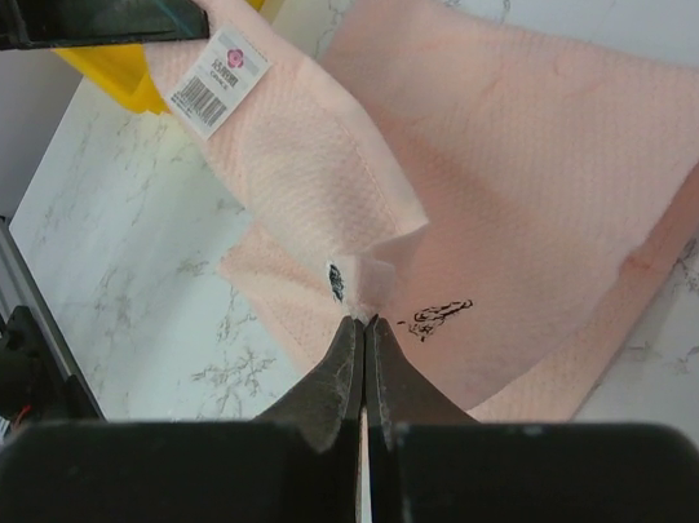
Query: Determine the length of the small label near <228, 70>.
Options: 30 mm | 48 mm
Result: 48 mm
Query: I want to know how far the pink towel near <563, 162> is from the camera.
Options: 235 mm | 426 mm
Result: 235 mm
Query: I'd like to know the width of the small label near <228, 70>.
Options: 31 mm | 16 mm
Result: 31 mm
